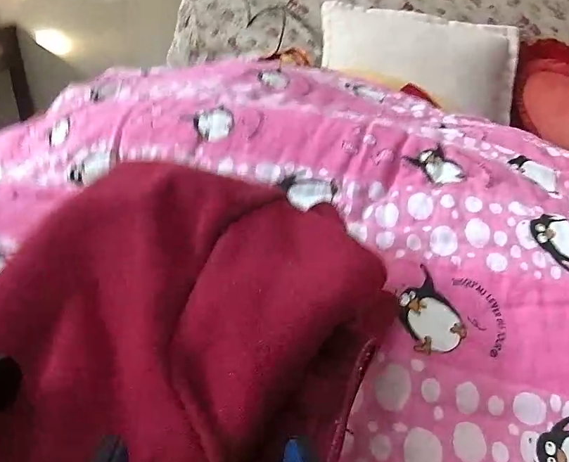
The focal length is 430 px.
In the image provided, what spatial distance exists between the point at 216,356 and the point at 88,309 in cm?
6.2

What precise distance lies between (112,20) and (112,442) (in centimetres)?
159.7

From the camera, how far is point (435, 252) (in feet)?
0.851

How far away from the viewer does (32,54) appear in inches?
59.94

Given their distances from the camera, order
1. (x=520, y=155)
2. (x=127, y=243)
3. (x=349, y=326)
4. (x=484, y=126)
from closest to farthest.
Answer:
(x=349, y=326)
(x=127, y=243)
(x=520, y=155)
(x=484, y=126)

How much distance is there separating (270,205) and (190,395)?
4.46 inches

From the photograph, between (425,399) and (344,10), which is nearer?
(425,399)

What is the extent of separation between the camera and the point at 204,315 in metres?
0.158

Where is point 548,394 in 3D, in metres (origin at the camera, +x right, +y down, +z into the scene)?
(0.137, 0.070, 0.178)

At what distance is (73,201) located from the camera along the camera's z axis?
0.204m

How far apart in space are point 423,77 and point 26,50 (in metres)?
1.601

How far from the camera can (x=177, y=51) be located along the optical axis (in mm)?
1043

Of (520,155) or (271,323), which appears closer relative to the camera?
(271,323)

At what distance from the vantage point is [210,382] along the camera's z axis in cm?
13.2

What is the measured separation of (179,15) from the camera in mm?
997

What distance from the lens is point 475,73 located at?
2.396 ft

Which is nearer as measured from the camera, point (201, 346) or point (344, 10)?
point (201, 346)

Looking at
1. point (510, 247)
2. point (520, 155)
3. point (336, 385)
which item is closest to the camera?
point (336, 385)

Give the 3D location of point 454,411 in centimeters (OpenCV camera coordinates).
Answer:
(8.3, 7.8, 17.9)

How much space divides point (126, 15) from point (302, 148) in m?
1.327

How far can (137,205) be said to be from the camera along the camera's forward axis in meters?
0.200

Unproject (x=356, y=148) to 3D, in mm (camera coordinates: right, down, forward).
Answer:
(57, -66, 332)

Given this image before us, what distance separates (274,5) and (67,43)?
0.985 meters
